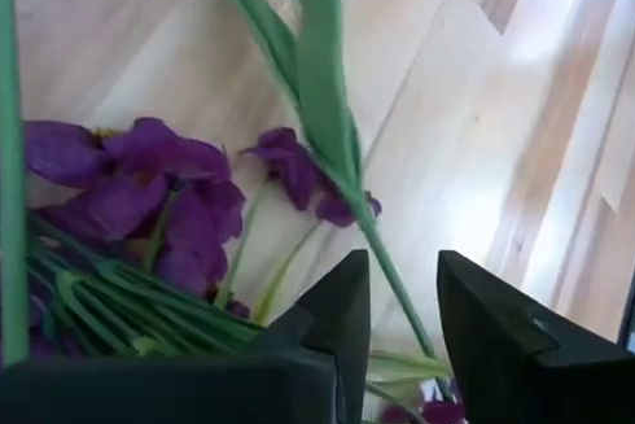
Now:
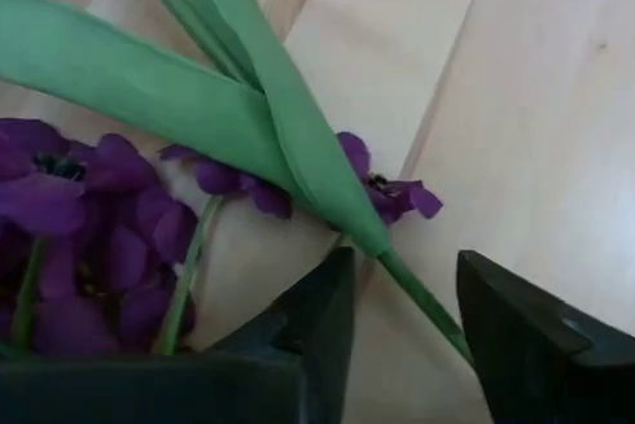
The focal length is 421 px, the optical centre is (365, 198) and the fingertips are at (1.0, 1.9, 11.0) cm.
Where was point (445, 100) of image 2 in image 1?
[381, 143]
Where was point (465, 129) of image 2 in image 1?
[392, 161]
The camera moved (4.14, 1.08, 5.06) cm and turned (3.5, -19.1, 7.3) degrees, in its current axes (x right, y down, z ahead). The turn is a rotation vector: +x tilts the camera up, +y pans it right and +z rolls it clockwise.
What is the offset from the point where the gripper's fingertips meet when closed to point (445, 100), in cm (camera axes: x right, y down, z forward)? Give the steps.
In image 1: (381, 143)
Lens distortion: small
Without the rotation = (381, 143) rotated by (-3.5, 19.1, -7.3) degrees = (522, 155)
Shift in x = 522 - 445 = 77 px
Pixels from centre = 522 - 365 = 157 px
Depth = (focal length × move right - pixels from centre × move ahead) / shift = (421 × 4.14 - 157 × 5.06) / 77 = (1742.94 - 794.42) / 77 = 948.52 / 77 = 12.3 cm
Right of the camera = (x - centre x) × depth / focal length = (445 - 365) × 12.3 / 421 = 2.3 cm
Down from the camera = (y - centre y) × depth / focal length = (100 - 198) × 12.3 / 421 = -2.9 cm
Offset = (right, down, depth) - fingertips = (2.3, -2.9, 12.3) - (1.0, 1.9, 11.0) = (1.3, -4.8, 1.3) cm
Between the fingers? no
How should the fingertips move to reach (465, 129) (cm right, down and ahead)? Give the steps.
In image 1: (392, 161)
Lens distortion: small
Without the rotation = (392, 161) rotated by (-3.5, 19.1, -7.3) degrees = (537, 172)
Shift in x = 537 - 465 = 72 px
Pixels from centre = 537 - 365 = 172 px
Depth = (focal length × move right - pixels from centre × move ahead) / shift = (421 × 4.14 - 172 × 5.06) / 72 = (1742.94 - 870.32) / 72 = 872.62 / 72 = 12.1 cm
Right of the camera = (x - centre x) × depth / focal length = (465 - 365) × 12.1 / 421 = 2.9 cm
Down from the camera = (y - centre y) × depth / focal length = (129 - 198) × 12.1 / 421 = -2.0 cm
Offset = (right, down, depth) - fingertips = (2.9, -2.0, 12.1) - (1.0, 1.9, 11.0) = (1.9, -3.9, 1.1) cm
Between the fingers? no
